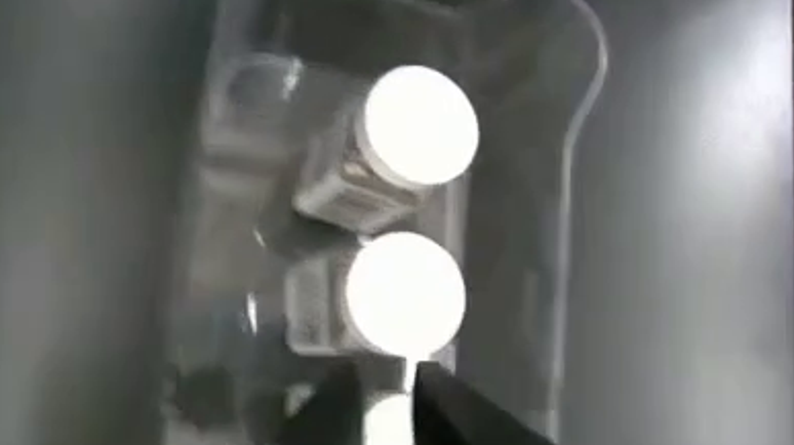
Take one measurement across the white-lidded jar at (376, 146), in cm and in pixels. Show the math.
Real size: about 4.5 cm
Edges: (345, 114), (423, 195)
Size in the image = sqrt((423 - 345)^2 + (195 - 114)^2) = 112 px
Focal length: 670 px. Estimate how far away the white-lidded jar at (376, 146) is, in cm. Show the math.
Distance = focal length * real size / size in the image = 670 * 4.5 / 112 = 26.9 cm
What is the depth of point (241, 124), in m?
0.348
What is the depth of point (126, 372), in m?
0.317
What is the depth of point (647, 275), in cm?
42.1
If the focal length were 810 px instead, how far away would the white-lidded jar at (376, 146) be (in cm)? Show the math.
Distance = focal length * real size / size in the image = 810 * 4.5 / 112 = 32.5 cm
